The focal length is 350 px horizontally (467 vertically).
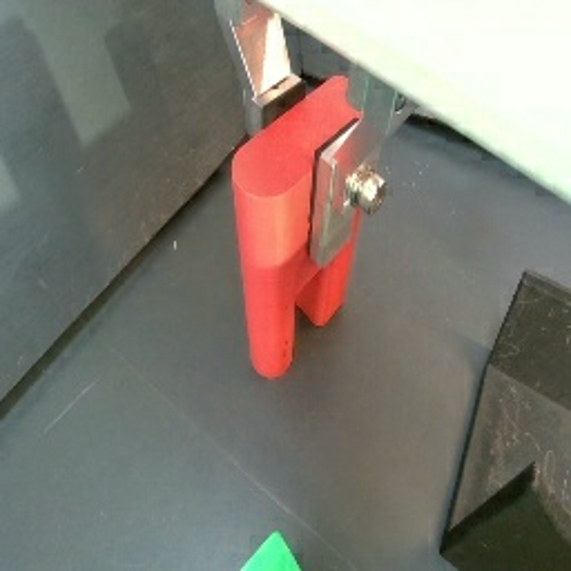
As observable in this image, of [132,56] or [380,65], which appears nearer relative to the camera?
[380,65]

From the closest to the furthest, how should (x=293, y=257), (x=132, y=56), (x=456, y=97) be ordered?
(x=456, y=97), (x=293, y=257), (x=132, y=56)

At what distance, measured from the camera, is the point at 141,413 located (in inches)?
7.32

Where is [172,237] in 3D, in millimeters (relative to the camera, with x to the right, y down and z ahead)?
(-75, -27, 248)

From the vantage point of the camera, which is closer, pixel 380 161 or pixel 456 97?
pixel 456 97

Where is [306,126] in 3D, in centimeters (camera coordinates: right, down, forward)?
(1.1, -4.9, 14.0)

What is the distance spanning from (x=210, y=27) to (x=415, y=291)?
0.22 meters

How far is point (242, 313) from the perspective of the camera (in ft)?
0.70

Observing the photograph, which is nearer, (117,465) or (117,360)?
(117,465)

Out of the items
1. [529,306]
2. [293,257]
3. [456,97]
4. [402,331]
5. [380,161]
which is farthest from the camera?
[380,161]

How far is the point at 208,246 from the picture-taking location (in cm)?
24.2

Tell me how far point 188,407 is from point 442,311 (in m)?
0.15

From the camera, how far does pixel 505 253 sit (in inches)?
8.89

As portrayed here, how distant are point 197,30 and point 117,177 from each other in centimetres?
11.1

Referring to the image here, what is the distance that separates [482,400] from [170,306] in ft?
0.59

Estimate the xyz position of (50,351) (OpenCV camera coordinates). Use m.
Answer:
(-0.133, 0.028, 0.201)

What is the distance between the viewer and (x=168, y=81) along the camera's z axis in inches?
9.84

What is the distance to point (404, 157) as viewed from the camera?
27.7 cm

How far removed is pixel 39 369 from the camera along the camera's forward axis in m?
0.20

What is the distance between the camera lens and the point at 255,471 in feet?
0.56

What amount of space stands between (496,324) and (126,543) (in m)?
0.21

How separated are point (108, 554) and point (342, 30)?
179mm

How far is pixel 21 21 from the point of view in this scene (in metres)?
0.20
